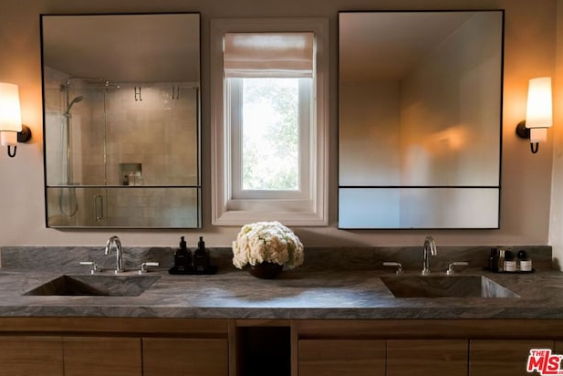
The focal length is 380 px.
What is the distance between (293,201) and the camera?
204 cm

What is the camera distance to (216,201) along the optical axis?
1952 millimetres

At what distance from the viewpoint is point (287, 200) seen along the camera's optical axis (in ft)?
6.74

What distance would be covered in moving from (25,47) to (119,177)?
83 centimetres

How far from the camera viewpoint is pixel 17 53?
1.94 metres

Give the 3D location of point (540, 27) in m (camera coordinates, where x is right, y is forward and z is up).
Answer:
(1.28, 1.88, 0.79)

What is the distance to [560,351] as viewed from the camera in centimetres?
138

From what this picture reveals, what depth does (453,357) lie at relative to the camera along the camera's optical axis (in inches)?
54.7

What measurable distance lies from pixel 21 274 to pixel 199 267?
34.5 inches

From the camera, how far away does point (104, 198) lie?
78.0 inches

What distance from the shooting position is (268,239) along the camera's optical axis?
1685mm

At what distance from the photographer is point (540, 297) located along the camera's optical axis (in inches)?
57.6

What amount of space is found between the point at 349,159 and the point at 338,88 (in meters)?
0.37

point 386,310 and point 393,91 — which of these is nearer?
point 386,310

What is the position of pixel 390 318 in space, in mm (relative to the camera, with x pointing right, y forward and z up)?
(397, 1377, -471)

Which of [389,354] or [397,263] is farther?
[397,263]

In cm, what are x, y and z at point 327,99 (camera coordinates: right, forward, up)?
(23, 192, 45)

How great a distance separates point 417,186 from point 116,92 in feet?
5.31

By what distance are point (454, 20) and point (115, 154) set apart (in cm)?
184

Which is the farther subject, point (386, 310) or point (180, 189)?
point (180, 189)

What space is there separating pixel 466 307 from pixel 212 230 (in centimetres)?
121
